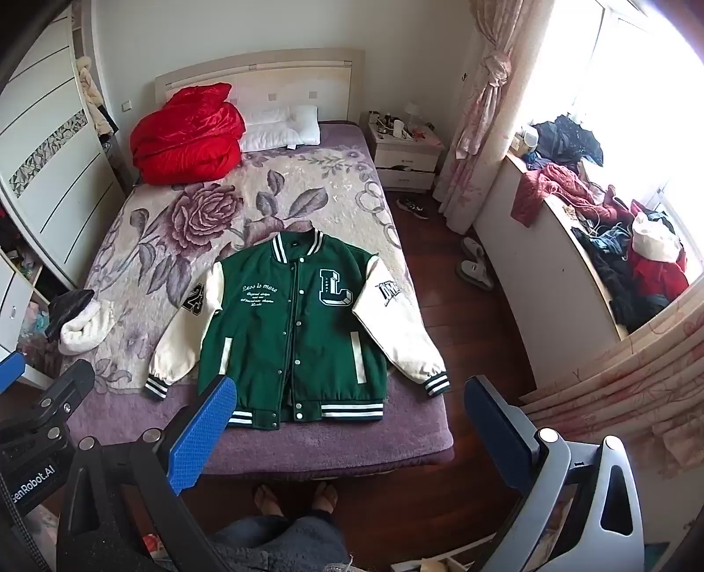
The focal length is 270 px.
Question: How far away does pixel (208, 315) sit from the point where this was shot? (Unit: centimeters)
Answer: 66

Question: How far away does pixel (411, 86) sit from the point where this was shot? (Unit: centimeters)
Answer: 129

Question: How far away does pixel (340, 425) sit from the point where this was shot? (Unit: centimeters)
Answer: 59

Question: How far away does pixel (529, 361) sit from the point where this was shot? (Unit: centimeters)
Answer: 107

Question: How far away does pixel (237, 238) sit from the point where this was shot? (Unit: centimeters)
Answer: 89

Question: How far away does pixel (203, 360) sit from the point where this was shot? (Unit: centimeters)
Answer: 62

